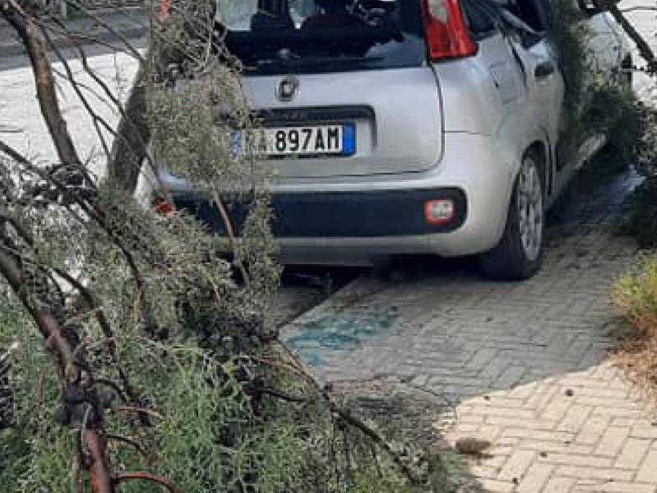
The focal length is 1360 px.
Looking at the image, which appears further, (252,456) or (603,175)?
(603,175)

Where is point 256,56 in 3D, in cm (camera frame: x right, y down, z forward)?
(-36, -96, 685)

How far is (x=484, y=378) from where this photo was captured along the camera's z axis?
5.79m

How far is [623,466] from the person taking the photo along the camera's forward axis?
15.7 ft

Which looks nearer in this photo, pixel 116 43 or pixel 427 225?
pixel 116 43

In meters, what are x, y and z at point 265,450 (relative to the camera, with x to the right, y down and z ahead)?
(-0.13, 0.43, 2.89)

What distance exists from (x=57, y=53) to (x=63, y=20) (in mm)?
219

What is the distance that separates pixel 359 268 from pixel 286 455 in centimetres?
487

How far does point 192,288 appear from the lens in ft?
9.67

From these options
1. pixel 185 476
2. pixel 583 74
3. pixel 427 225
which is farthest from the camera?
pixel 583 74

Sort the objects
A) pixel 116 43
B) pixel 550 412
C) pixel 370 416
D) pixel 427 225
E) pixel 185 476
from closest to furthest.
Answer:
pixel 185 476 → pixel 116 43 → pixel 370 416 → pixel 550 412 → pixel 427 225

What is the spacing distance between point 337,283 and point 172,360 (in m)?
4.96

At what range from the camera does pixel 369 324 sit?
262 inches

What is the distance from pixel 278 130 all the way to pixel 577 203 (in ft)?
9.87

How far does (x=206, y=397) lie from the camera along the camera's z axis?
2.62m

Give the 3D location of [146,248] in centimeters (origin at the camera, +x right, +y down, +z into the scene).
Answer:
(-37, 0, 279)

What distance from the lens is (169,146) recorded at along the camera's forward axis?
3031mm

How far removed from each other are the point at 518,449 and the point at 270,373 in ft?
6.87

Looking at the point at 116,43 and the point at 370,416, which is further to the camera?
the point at 370,416

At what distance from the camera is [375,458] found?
3393 mm

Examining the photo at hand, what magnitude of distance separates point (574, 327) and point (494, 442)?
1.46 meters

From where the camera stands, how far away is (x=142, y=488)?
2621mm

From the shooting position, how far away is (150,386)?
105 inches
